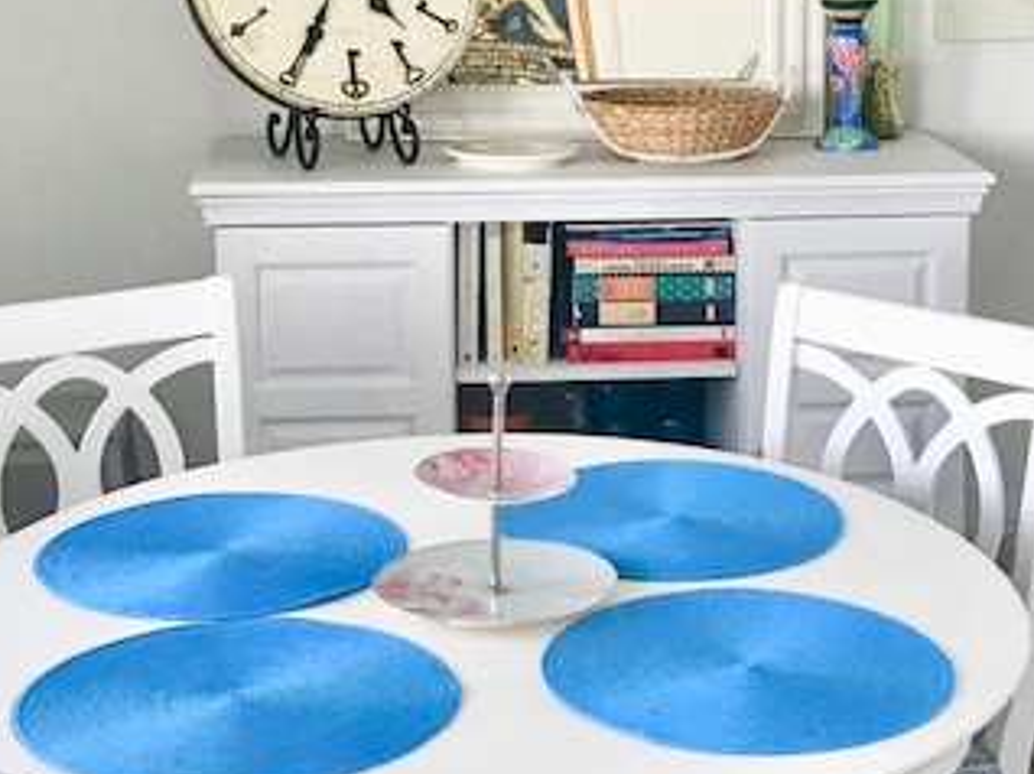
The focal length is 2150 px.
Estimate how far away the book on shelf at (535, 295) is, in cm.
349.4
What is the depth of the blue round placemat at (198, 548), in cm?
220.9
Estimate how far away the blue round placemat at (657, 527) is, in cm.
232.2
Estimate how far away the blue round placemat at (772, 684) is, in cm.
191.2
